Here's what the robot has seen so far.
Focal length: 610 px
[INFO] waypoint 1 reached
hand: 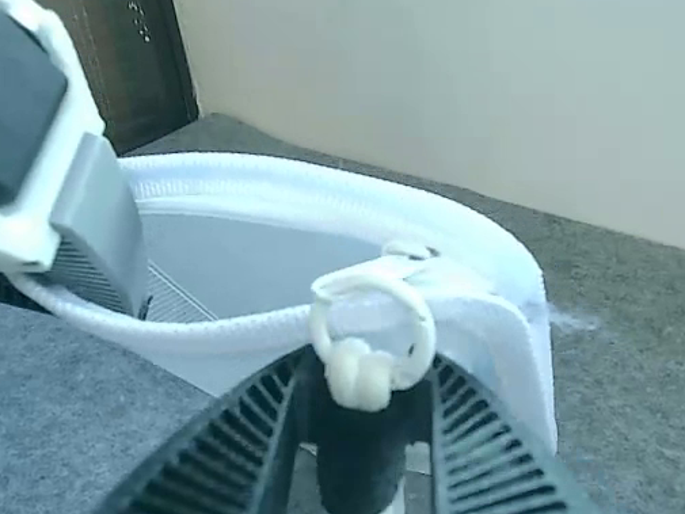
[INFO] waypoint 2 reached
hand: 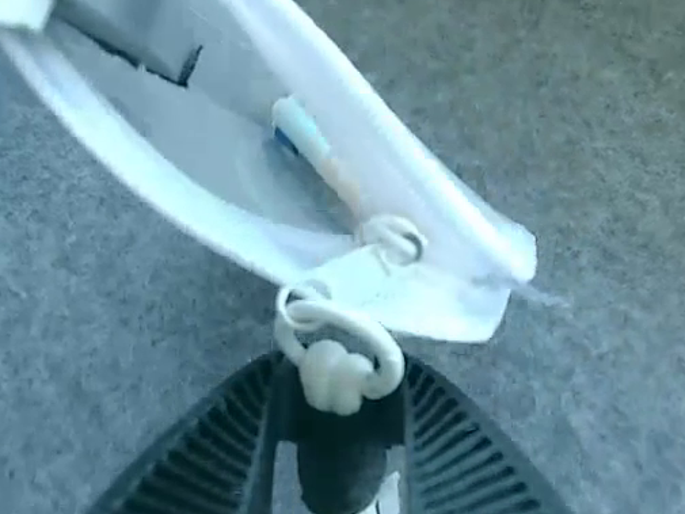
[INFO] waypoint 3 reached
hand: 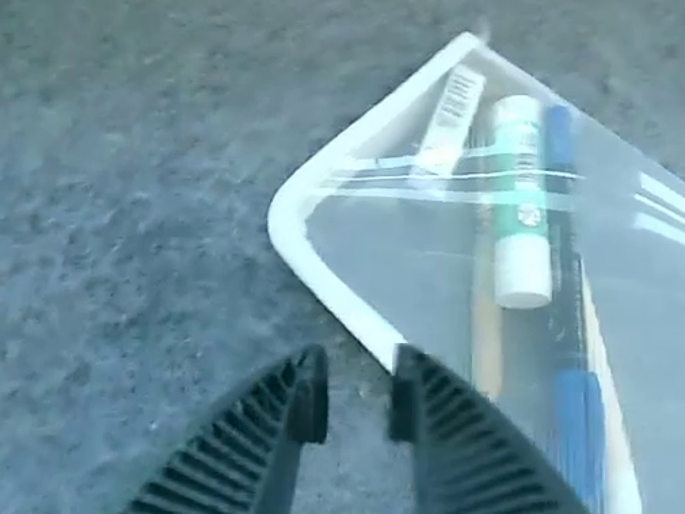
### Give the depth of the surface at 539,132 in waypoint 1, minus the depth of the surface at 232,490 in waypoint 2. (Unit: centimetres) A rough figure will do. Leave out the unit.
39

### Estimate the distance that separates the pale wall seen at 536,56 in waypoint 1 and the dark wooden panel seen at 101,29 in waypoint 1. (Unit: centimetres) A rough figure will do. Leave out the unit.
49

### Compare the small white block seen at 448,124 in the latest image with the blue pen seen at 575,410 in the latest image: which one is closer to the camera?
blue pen

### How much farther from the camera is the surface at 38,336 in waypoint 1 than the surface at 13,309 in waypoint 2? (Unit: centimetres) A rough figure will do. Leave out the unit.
14

